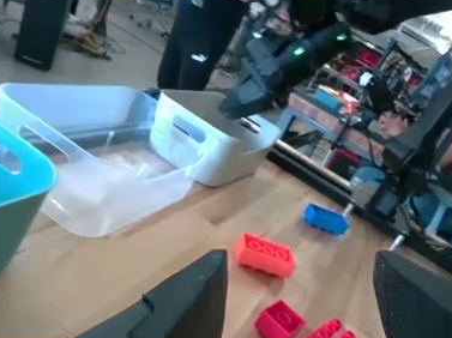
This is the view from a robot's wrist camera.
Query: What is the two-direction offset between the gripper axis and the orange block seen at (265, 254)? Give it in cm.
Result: left 1.8 cm / down 13.8 cm
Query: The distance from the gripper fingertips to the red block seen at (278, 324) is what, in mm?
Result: 232 mm
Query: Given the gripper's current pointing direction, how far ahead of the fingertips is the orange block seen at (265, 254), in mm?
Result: 274 mm
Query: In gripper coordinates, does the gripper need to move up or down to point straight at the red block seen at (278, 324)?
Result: down
